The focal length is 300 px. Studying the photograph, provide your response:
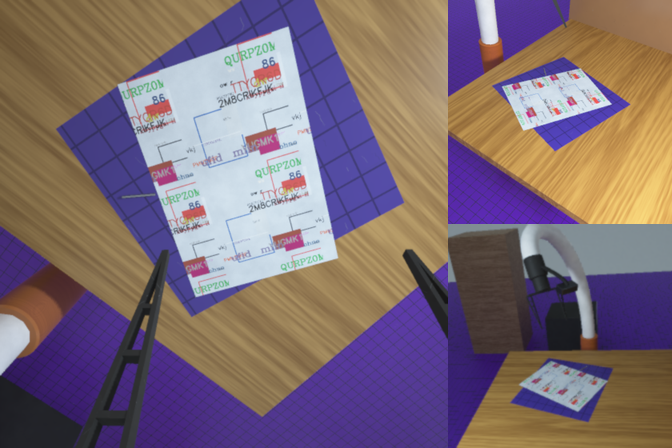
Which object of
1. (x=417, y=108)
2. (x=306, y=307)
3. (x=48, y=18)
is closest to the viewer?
(x=48, y=18)

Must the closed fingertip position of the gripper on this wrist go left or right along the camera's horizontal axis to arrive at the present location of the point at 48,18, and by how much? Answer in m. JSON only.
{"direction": "left", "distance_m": 0.227}

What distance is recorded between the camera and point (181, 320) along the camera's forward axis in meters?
0.453

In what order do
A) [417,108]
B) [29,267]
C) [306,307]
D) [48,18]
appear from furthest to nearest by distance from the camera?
[29,267] > [306,307] > [417,108] > [48,18]

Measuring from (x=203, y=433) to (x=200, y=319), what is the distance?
1375 mm

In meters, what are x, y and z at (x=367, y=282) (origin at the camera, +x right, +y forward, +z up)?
(0.206, 0.436, -0.083)

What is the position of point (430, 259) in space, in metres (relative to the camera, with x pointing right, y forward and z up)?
(0.291, 0.427, -0.050)

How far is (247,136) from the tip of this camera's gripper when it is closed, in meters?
0.271

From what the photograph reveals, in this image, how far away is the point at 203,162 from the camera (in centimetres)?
38.9

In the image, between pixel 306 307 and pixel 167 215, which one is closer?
pixel 167 215

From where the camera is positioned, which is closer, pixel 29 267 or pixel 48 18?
pixel 48 18

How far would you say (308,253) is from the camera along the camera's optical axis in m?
0.423

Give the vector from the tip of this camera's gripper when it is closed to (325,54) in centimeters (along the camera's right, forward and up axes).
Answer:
(9.0, 21.7, 21.1)

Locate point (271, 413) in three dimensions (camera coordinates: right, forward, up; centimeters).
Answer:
(22.6, 146.4, -91.3)

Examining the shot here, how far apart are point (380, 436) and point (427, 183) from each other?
5.405 feet

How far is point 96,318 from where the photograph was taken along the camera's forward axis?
1318 mm

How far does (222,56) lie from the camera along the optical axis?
35.5 cm

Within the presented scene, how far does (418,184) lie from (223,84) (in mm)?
282

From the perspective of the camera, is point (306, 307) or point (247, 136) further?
point (306, 307)

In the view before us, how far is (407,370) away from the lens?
1395 millimetres

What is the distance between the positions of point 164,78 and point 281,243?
25.6 centimetres

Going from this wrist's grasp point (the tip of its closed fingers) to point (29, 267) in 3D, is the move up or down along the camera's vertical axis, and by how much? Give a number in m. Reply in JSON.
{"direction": "down", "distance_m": 0.167}

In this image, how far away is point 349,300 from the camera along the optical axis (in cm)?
44.4

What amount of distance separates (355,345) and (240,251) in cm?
120.4

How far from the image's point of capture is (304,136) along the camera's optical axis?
38.0 centimetres

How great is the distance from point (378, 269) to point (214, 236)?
0.238 m

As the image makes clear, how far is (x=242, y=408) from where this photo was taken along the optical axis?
145.6 centimetres
